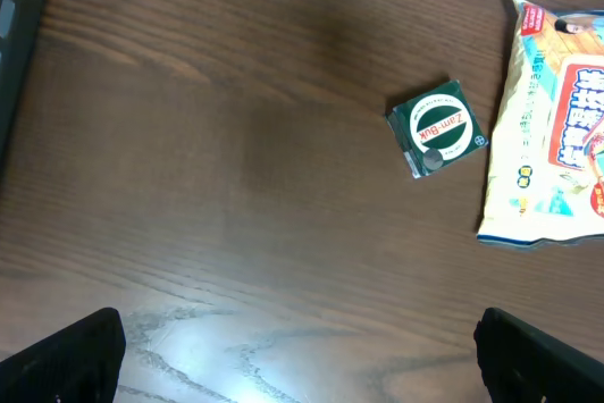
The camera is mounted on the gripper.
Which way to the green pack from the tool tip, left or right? right
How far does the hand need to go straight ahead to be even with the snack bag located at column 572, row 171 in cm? 20.6 centimeters
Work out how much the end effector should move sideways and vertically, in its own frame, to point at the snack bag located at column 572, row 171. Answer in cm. right 22.4 centimeters / down 3.8 centimeters
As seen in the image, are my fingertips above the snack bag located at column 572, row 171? no
